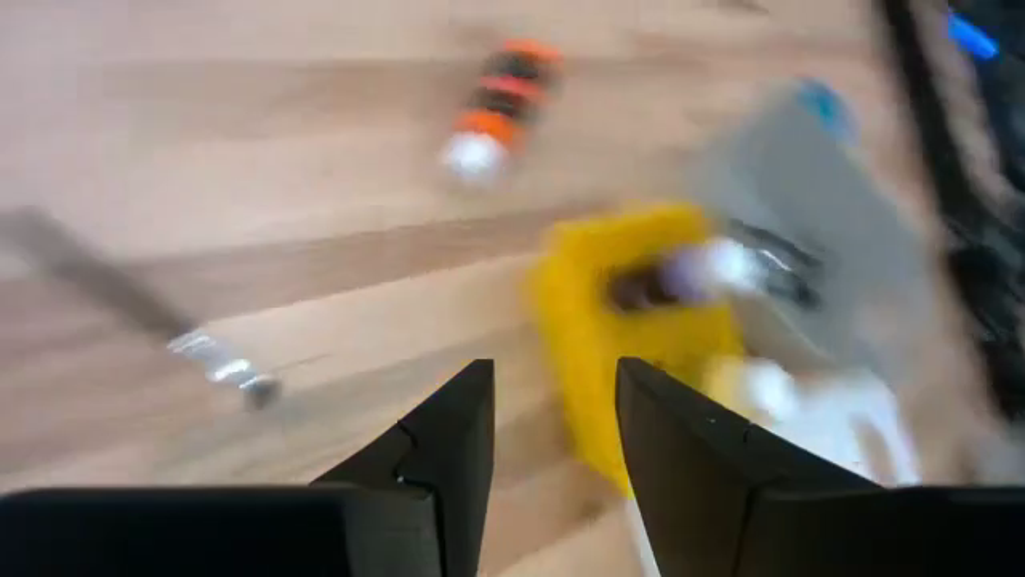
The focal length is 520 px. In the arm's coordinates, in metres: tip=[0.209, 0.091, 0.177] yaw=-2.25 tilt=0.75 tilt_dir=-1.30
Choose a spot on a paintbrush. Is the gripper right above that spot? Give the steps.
Paintbrush: at (34, 233)
Going straight down, the gripper lands at: (365, 405)
Error right in the picture ≈ -0.147 m
Error up in the picture ≈ 0.071 m
Picture right, in the arm's axes = (cos(yaw), sin(yaw)) = (cos(-2.25), sin(-2.25)) = (-0.628, -0.778)
Picture up, in the arm's axes = (-sin(yaw), cos(yaw)) = (0.778, -0.628)
Move = error right × picture right + error up × picture up = -0.147 × (-0.628, -0.778) + 0.071 × (0.778, -0.628) = (0.148, 0.070) m
Goal = tip + move = (0.209, 0.091) + (0.148, 0.070) = (0.357, 0.161) m
Length of the move = √(0.148² + 0.070²) = 0.164 m
Lined up (within 0.02 m)? 0.164 ≥ 0.02, so no
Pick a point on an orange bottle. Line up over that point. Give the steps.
Orange bottle: at (521, 69)
Going straight down, the gripper lands at: (365, 405)
Error right in the picture ≈ 0.071 m
Error up in the picture ≈ 0.201 m
Picture right, in the arm's axes = (cos(yaw), sin(yaw)) = (cos(-2.25), sin(-2.25)) = (-0.628, -0.778)
Picture up, in the arm's axes = (-sin(yaw), cos(yaw)) = (0.778, -0.628)
Move = error right × picture right + error up × picture up = 0.071 × (-0.628, -0.778) + 0.201 × (0.778, -0.628) = (0.112, -0.181) m
Goal = tip + move = (0.209, 0.091) + (0.112, -0.181) = (0.321, -0.090) m
Length of the move = √(0.112² + (-0.181)²) = 0.213 m
Lined up already (within 0.02 m)? 0.213 ≥ 0.02, so no
